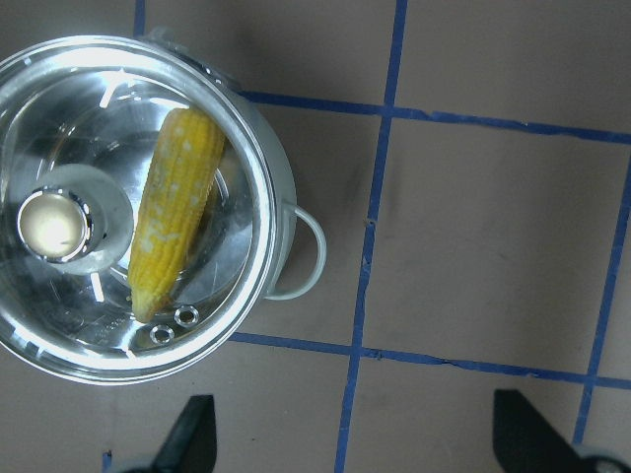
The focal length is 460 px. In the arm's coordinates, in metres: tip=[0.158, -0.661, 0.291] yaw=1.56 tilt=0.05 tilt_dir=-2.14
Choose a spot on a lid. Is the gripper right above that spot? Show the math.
Lid: at (89, 101)
Where the gripper would land: (343, 275)
Error right in the image ~ -0.200 m
Error up in the image ~ 0.155 m
Image right, in the arm's axes = (cos(yaw), sin(yaw)) = (cos(1.56), sin(1.56)) = (0.011, 1.000)
Image up, in the arm's axes = (-sin(yaw), cos(yaw)) = (-1.000, 0.011)
Move = error right * image right + error up * image up = -0.200 * (0.011, 1.000) + 0.155 * (-1.000, 0.011) = (-0.157, -0.198) m
Target = tip + move = (0.158, -0.661) + (-0.157, -0.198) = (0.001, -0.859) m
Length of the move = sqrt((-0.157)**2 + (-0.198)**2) = 0.253 m
Lined up (within 0.02 m)? 0.253 >= 0.02, so no
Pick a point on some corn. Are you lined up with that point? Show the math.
Corn: at (189, 147)
Where the gripper would land: (343, 275)
Error right in the image ~ -0.116 m
Error up in the image ~ 0.115 m
Image right, in the arm's axes = (cos(yaw), sin(yaw)) = (cos(1.56), sin(1.56)) = (0.011, 1.000)
Image up, in the arm's axes = (-sin(yaw), cos(yaw)) = (-1.000, 0.011)
Move = error right * image right + error up * image up = -0.116 * (0.011, 1.000) + 0.115 * (-1.000, 0.011) = (-0.116, -0.115) m
Target = tip + move = (0.158, -0.661) + (-0.116, -0.115) = (0.042, -0.776) m
Length of the move = sqrt((-0.116)**2 + (-0.115)**2) = 0.163 m
Lined up (within 0.02 m)? 0.163 >= 0.02, so no
